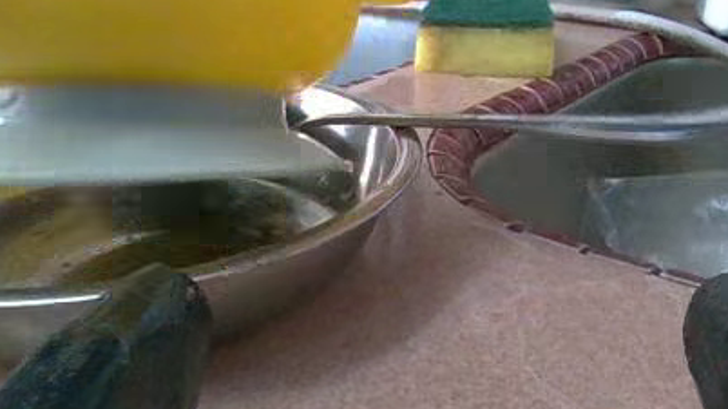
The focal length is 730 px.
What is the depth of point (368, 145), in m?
0.220
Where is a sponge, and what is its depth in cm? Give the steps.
Location: (480, 29)
Edge pixels: (420, 26), (553, 37)
Span in pixels = sqrt((553 - 420)^2 + (37 - 26)^2) = 133 px
Physical span: about 6.6 cm
Depth = focal length * physical span / span in pixels = 730 * 6.6 / 133 = 36.2 cm
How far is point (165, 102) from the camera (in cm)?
14.0
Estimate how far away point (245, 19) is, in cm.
13.4
